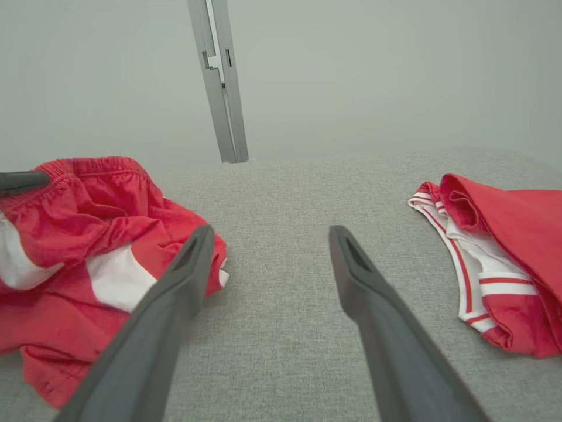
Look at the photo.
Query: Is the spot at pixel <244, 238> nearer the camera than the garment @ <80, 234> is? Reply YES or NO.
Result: NO
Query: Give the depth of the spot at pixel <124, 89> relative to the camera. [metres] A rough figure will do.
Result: 0.66 metres
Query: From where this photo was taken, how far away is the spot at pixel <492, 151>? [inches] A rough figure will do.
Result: 18 inches
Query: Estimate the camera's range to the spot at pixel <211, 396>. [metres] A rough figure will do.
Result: 0.17 metres
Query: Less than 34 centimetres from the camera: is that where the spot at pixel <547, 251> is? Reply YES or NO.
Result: YES
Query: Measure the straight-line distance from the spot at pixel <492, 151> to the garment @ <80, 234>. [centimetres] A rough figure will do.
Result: 53 centimetres
